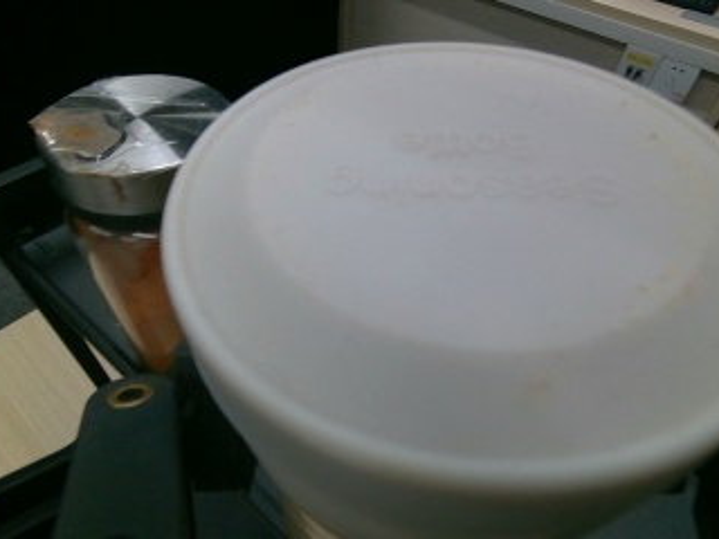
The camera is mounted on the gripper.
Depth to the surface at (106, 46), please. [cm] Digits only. 110.8
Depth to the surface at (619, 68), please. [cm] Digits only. 127.0
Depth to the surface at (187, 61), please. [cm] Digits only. 126.6
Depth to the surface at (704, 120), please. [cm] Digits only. 122.9
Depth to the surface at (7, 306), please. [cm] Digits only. 135.8
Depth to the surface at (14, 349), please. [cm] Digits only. 53.7
